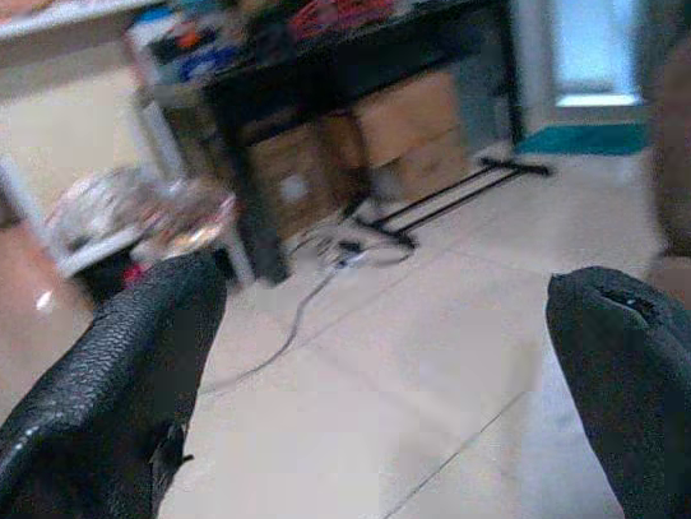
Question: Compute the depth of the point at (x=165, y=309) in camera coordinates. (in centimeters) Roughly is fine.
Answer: 8

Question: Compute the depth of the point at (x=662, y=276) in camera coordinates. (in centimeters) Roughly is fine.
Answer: 71

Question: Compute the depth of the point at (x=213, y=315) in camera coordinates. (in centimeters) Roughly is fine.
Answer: 10

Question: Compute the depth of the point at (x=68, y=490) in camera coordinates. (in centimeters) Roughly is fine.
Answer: 6

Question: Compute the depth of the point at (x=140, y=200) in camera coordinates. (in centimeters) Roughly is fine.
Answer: 157

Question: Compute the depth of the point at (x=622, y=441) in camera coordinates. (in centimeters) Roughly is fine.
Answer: 8

